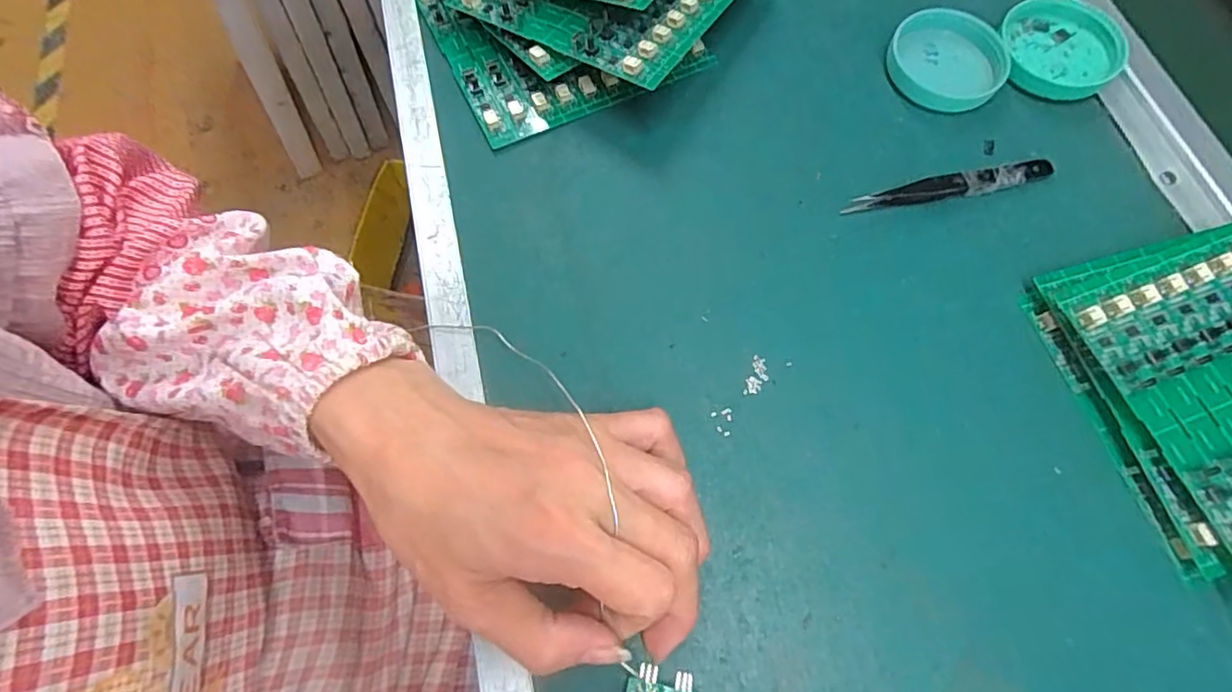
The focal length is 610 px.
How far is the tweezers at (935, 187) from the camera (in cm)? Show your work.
Edges: (847, 204), (1054, 169)
Real size parallel to the image plane ≈ 11.0 cm
Size in the image = sqrt((1054 - 847)^2 + (204 - 169)^2) = 210 px
Depth = focal length * real size / size in the image = 610 * 11.0 / 210 = 32.0 cm
